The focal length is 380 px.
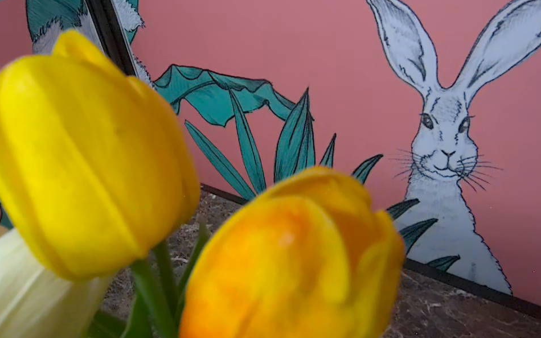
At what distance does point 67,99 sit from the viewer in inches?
2.63

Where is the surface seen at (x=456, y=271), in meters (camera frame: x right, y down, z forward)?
(0.223, 0.115, 0.470)

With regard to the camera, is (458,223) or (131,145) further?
(458,223)

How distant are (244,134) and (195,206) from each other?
500 mm

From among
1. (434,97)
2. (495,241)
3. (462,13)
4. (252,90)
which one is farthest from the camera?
(252,90)

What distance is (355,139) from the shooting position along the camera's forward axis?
472 mm

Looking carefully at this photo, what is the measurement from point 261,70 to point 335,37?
12.1cm

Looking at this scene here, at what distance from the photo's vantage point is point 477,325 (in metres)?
0.392

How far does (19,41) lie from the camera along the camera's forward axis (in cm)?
55.2

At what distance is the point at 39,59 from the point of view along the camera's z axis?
6.6cm

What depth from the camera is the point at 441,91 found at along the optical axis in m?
0.384

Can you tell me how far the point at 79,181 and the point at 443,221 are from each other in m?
0.452

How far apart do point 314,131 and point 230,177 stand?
0.207m

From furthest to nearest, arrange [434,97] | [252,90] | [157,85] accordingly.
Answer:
[157,85]
[252,90]
[434,97]

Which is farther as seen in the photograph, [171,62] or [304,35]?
[171,62]

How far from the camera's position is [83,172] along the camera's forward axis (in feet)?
0.222

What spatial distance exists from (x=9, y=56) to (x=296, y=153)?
44.1 centimetres

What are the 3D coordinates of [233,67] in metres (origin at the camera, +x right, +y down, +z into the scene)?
(-0.053, -0.133, 0.537)

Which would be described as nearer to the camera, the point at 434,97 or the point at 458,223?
the point at 434,97

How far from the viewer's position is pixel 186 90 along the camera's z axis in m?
0.620

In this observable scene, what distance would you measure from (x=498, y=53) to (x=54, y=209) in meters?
0.375

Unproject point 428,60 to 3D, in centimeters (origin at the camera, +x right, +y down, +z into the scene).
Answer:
(15.4, -10.0, 37.7)

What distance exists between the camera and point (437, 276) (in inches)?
17.94
